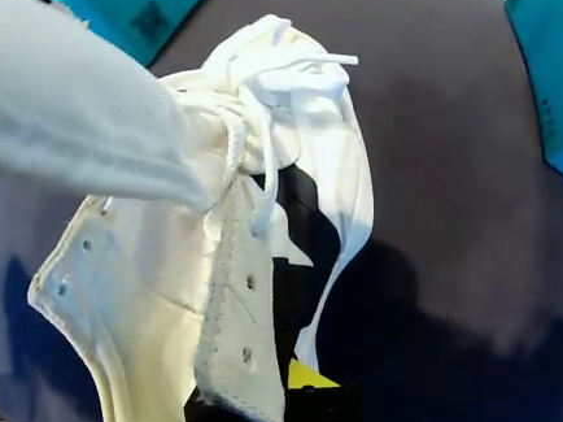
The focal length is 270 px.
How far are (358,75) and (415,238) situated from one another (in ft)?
0.46

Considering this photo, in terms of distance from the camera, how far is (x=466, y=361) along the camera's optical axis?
0.459 ft

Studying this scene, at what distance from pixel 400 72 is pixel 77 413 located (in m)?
0.47

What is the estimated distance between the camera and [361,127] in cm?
19.3

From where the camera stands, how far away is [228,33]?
9.60 inches

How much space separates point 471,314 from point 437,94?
0.18m

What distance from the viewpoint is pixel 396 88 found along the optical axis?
0.20 m

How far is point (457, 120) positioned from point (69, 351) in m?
0.42

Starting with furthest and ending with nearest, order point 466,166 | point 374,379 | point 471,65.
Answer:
point 471,65 > point 466,166 > point 374,379

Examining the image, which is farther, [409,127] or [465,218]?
[409,127]

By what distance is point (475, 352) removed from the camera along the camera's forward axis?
5.52 inches

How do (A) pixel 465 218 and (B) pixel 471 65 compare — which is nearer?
(A) pixel 465 218

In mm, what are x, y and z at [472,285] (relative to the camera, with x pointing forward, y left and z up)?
(153, -136, -46)

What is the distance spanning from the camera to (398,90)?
0.20 metres

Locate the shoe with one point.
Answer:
(157,304)

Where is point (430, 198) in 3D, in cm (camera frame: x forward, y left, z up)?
(17.3, -10.4, 1.3)

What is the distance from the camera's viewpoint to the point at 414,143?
185mm

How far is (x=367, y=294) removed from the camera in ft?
0.54
